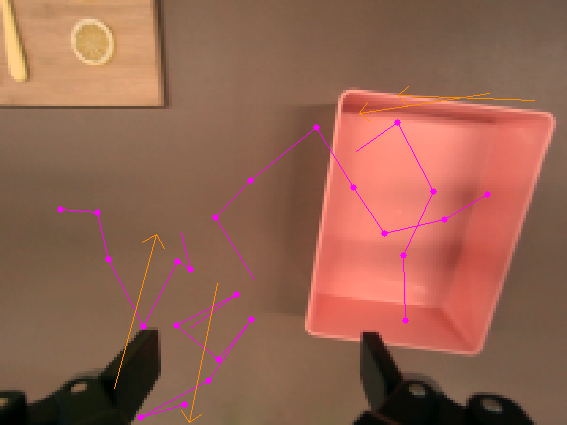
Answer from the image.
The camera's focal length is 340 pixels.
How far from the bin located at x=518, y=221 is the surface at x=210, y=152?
419 mm.
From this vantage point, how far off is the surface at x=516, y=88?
462 mm.
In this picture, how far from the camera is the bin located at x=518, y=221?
415 mm.
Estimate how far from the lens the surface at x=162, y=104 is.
487 mm.
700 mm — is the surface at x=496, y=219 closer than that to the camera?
Yes.
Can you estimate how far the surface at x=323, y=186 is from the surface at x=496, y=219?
240 mm.
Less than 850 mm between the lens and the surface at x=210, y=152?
Yes.
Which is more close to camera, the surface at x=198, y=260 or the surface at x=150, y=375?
The surface at x=150, y=375.
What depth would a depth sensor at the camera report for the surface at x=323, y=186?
515 mm.
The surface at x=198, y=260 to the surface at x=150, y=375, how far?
427 mm.
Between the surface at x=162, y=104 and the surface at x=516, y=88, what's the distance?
490 mm.
